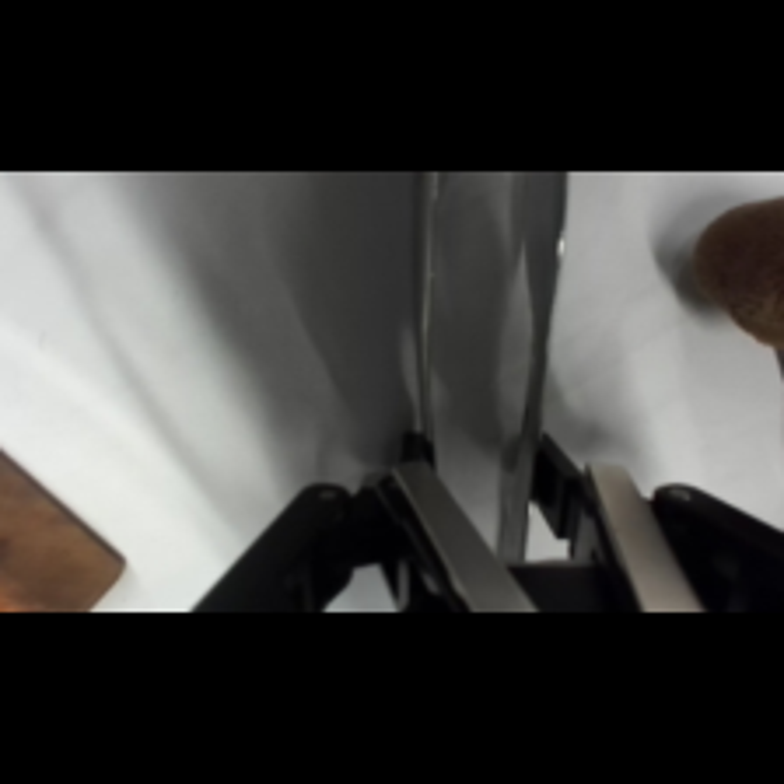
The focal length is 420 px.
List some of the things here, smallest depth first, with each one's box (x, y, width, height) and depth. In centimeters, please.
- brown fuzzy object: [693, 200, 91, 150], 12.6 cm
- brown wooden board: [0, 455, 122, 157], 14.8 cm

